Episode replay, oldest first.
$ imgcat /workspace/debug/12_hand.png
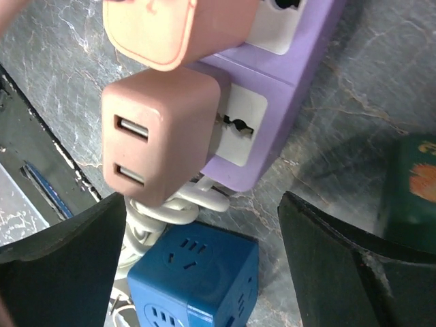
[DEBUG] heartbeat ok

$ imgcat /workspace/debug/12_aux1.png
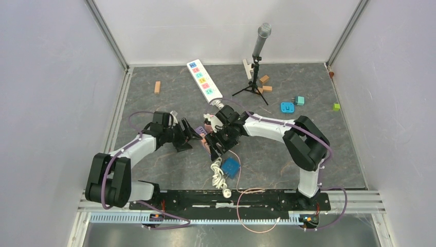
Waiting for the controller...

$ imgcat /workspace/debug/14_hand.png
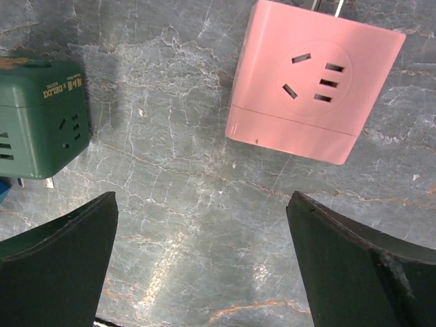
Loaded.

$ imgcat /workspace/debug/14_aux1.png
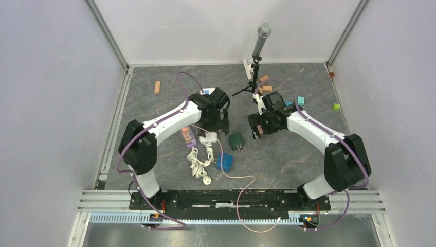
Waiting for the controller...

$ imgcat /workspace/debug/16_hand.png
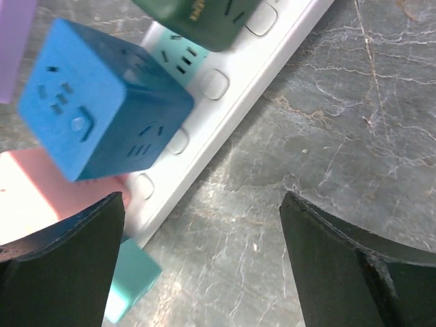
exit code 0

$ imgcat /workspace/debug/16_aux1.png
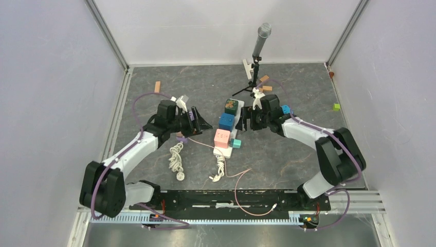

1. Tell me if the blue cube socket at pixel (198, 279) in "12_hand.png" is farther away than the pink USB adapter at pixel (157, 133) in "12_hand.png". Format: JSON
{"result": true}
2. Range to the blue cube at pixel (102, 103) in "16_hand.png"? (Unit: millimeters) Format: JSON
{"result_mm": 128}
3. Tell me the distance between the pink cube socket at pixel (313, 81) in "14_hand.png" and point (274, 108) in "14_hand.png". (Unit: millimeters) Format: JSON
{"result_mm": 19}
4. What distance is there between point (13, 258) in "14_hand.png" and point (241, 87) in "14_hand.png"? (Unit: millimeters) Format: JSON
{"result_mm": 100}
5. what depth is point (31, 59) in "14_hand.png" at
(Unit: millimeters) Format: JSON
{"result_mm": 169}
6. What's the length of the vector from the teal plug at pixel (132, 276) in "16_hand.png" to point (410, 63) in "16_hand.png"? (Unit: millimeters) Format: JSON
{"result_mm": 195}
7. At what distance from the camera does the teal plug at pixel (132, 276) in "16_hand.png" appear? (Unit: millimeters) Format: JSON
{"result_mm": 176}
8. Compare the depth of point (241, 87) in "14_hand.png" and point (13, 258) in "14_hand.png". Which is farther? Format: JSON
{"result": "point (241, 87) in \"14_hand.png\""}
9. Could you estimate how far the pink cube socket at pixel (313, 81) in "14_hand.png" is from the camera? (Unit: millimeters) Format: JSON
{"result_mm": 123}
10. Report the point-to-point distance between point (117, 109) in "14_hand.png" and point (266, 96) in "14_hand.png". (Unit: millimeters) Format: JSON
{"result_mm": 112}
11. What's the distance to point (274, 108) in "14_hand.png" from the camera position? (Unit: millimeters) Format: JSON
{"result_mm": 129}
